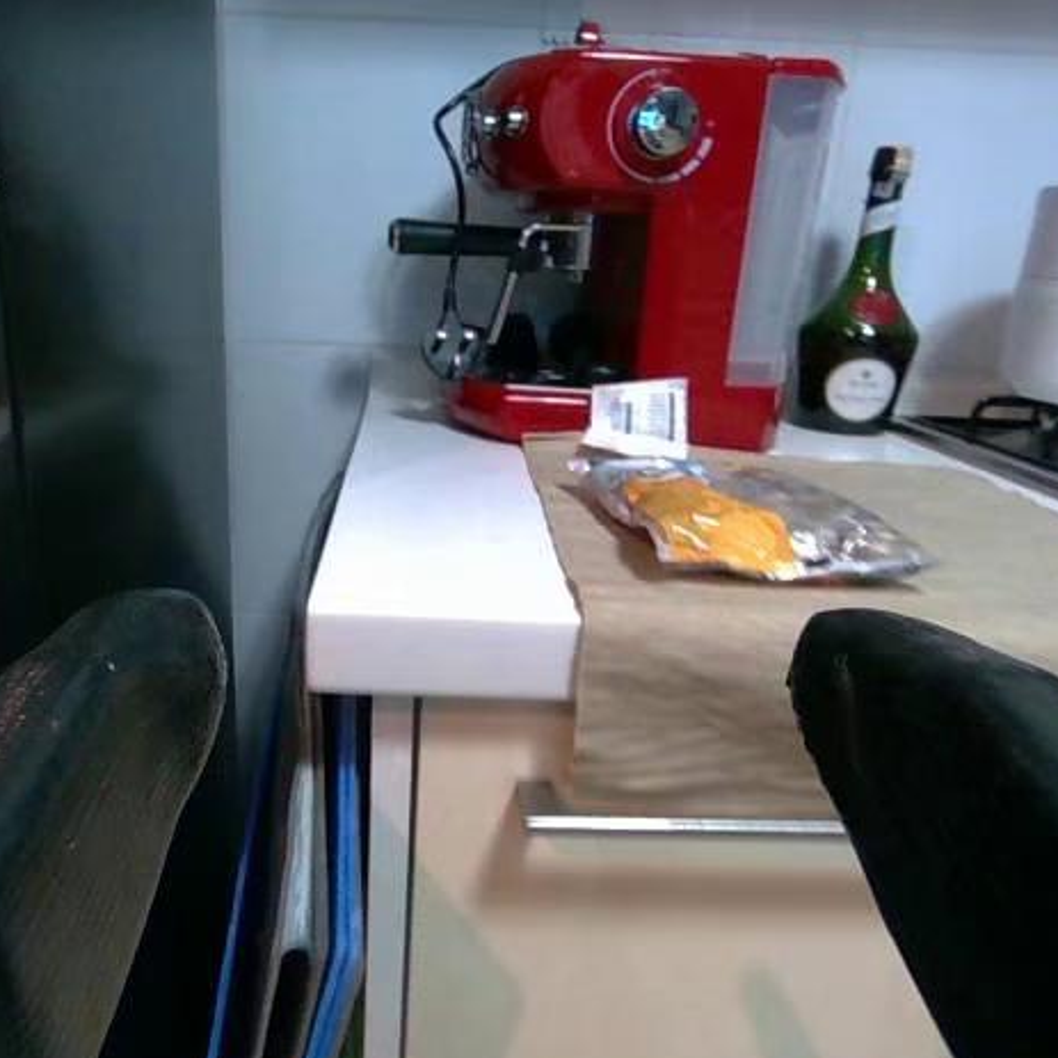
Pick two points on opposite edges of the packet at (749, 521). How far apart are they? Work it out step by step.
True size ~ 15.0 cm
Opposite edges: (599, 502), (915, 542)
Size in pixels = sqrt((915 - 599)**2 + (542 - 502)**2) = 319 px
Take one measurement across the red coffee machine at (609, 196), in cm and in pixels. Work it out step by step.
True size ~ 25.0 cm
Opposite edges: (574, 427), (632, 50)
Size in pixels = sqrt((632 - 574)**2 + (427 - 50)**2) = 381 px
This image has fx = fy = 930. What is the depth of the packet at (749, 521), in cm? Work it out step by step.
Distance from the camera = focal length * true size / size in pixels = 930 * 15.0 / 319 = 43.7 cm
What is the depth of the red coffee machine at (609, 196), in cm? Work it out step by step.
Distance from the camera = focal length * true size / size in pixels = 930 * 25.0 / 381 = 61.0 cm
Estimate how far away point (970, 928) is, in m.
0.072
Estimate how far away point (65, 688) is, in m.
0.073
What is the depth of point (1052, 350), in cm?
71.2
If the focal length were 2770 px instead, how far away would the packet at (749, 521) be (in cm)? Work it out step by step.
Distance from the camera = focal length * true size / size in pixels = 2770 * 15.0 / 319 = 130.3 cm
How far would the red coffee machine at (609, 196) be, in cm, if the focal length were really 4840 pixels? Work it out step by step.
Distance from the camera = focal length * true size / size in pixels = 4840 * 25.0 / 381 = 317.6 cm
